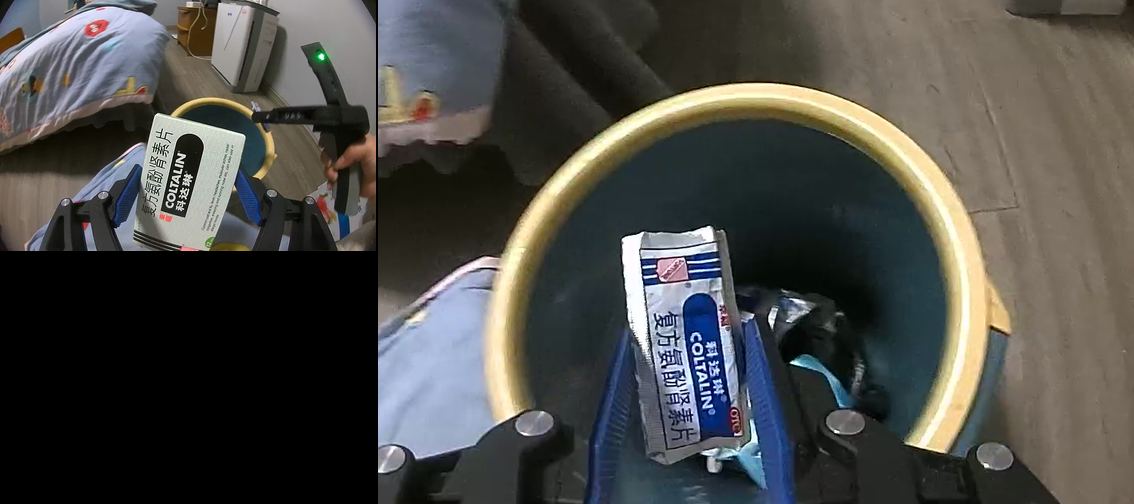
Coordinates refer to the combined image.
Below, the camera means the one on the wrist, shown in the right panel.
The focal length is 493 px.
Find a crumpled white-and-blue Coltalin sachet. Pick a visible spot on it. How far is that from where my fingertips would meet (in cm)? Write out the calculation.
Where the fingertips would meet: pixel (694, 349), depth ≈ 12.9 cm
Crumpled white-and-blue Coltalin sachet: pixel (686, 336), depth ≈ 11.5 cm
Ahead = object depth − fingertip depth = 11.5 − 12.9 = -1.4 cm
Right of the fingertips ≈ -0.2 cm
Down from the fingertips ≈ -0.7 cm
Distance = √(ahead² + right² + down²) = √((-1.4)² + (-0.2)² + (-0.7)²) = 1.6 cm
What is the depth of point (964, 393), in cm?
16.6
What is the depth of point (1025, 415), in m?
0.349
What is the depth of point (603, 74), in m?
0.438
